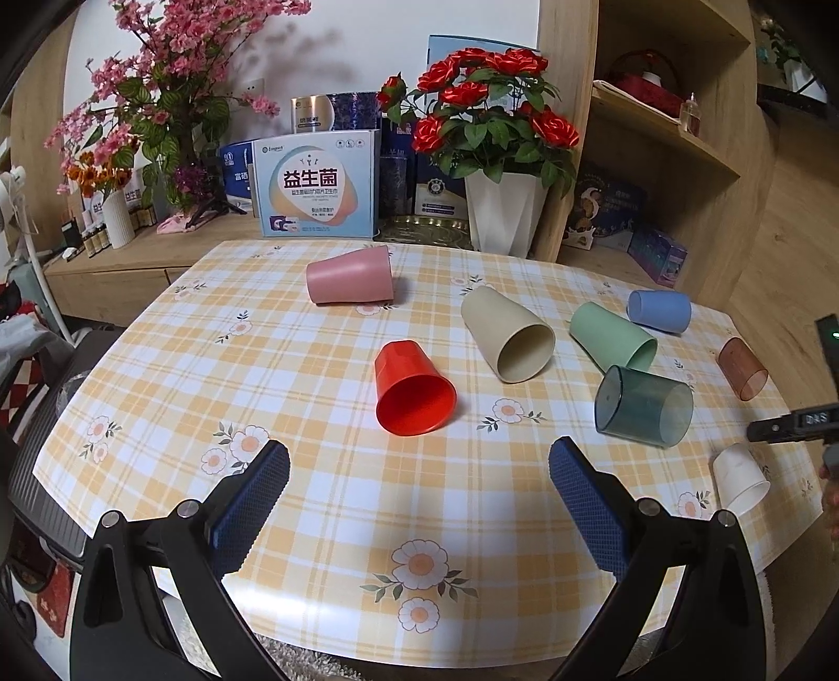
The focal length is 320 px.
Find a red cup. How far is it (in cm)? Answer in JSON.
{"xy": [418, 401], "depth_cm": 28.8}
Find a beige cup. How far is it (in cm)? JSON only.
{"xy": [508, 325], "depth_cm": 29.7}
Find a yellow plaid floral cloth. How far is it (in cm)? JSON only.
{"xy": [438, 549], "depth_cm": 19.5}
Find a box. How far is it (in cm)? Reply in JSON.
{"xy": [315, 183], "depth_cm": 58.3}
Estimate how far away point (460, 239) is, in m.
0.683
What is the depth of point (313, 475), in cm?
23.3
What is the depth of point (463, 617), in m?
0.156
